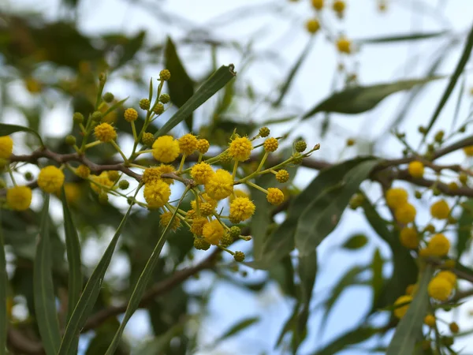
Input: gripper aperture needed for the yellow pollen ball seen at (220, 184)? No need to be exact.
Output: 1 cm
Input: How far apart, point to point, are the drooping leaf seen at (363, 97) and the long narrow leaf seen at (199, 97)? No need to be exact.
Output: 14 cm
